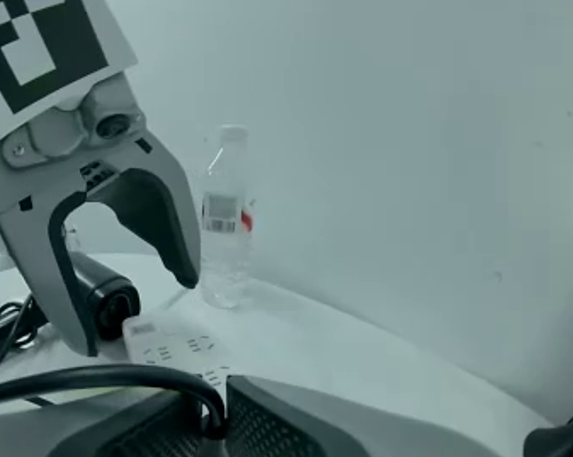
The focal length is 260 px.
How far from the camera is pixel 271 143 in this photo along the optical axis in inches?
15.65

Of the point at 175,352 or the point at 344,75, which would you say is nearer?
the point at 175,352

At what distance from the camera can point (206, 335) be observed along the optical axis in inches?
9.21

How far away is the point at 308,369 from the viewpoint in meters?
0.249

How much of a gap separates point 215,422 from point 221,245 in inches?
8.86

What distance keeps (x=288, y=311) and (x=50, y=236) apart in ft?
0.991

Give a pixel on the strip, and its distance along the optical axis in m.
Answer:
(174,349), 0.206 m

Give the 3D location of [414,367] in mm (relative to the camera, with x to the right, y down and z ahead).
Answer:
(156, 157, 275)

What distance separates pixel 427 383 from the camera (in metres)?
0.253

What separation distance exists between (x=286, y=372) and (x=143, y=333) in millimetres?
150

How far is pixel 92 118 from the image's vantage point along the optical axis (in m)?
0.093

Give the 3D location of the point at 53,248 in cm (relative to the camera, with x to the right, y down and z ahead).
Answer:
(-11.3, 0.8, 9.3)

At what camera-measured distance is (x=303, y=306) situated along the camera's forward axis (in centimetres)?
36.4

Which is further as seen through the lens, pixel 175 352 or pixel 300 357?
pixel 300 357

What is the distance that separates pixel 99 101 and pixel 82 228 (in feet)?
4.472

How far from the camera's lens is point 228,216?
0.933 feet

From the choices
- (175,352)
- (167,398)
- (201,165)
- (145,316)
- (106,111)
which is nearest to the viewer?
(167,398)

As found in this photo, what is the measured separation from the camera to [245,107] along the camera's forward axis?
41.2cm

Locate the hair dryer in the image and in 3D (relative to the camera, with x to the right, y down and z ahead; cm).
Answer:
[101, 294], at (-18.0, 6.4, 20.4)

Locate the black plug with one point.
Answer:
[208,447]
